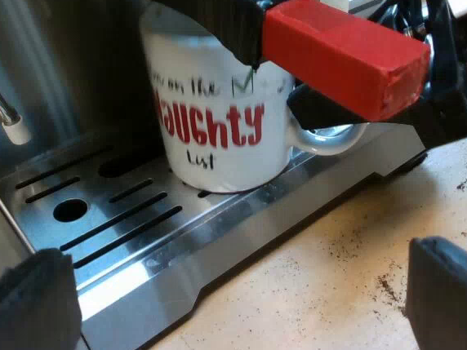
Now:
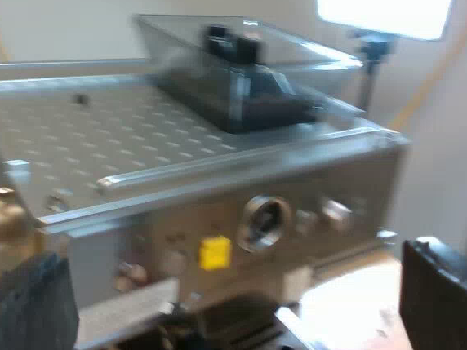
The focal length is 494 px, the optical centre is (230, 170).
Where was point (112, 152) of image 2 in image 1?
out of view
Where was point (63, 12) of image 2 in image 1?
out of view
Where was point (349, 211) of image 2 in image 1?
out of view
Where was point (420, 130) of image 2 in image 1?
out of view
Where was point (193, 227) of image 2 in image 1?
out of view
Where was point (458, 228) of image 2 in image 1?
out of view
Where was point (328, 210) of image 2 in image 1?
out of view
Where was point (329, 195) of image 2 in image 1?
out of view
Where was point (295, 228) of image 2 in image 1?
out of view
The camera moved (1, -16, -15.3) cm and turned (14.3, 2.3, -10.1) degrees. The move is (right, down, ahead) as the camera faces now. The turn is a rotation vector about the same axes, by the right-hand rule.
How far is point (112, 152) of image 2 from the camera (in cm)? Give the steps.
In image 1: out of view, so can't triangulate
Depth by eye ≈ 32.7 cm
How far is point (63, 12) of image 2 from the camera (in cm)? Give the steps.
In image 1: out of view, so can't triangulate
Depth by eye ≈ 77.2 cm
